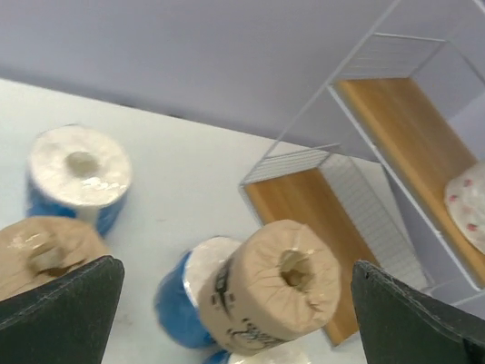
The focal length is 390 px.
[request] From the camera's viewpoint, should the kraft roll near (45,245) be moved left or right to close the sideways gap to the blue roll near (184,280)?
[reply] right
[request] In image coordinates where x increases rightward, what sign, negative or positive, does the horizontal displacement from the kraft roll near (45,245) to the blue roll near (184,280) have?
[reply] positive
